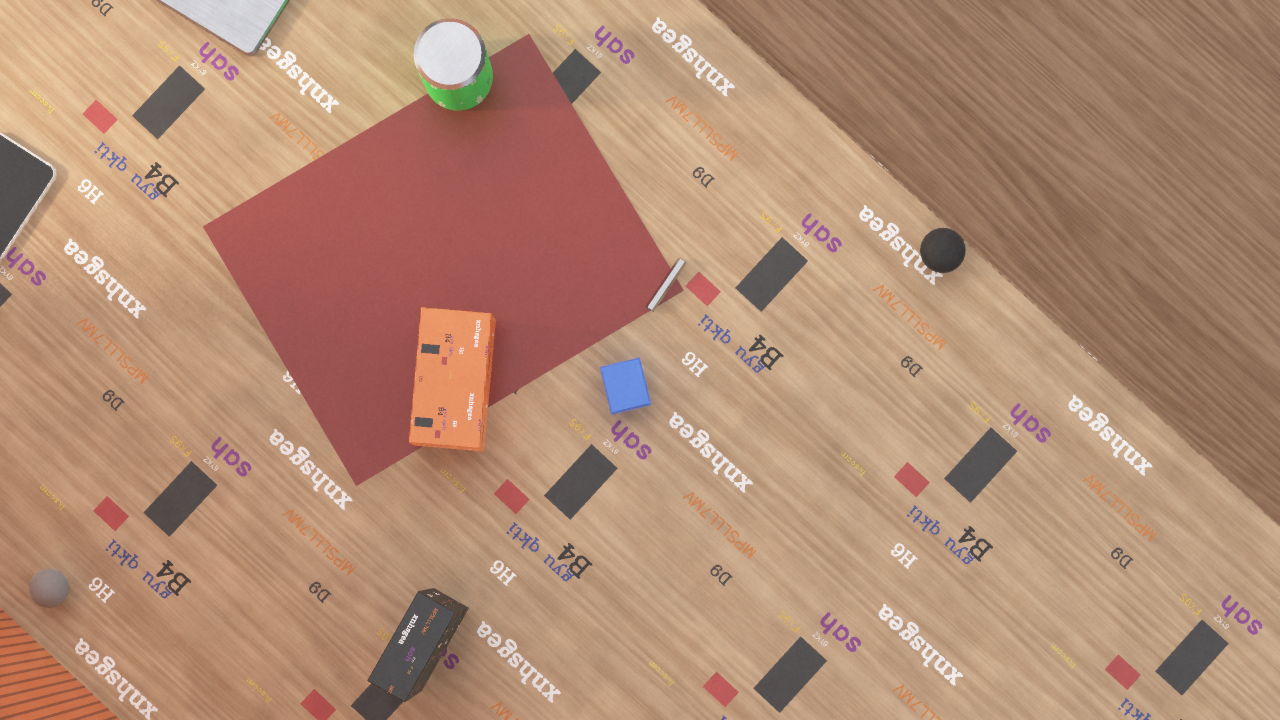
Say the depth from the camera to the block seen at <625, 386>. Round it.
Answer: It's 246 cm away.
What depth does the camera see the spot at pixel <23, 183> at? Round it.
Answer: Its depth is about 249 cm.
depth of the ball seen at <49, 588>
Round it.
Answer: The depth is 243 cm.
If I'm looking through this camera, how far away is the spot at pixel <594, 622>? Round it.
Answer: It's roughly 246 cm from the lens.
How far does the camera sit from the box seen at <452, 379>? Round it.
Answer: Roughly 241 cm from the viewpoint.
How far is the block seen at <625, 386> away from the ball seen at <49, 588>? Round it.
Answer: Roughly 57 cm in a straight line.
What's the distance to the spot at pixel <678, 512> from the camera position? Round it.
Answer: Approximately 247 cm.
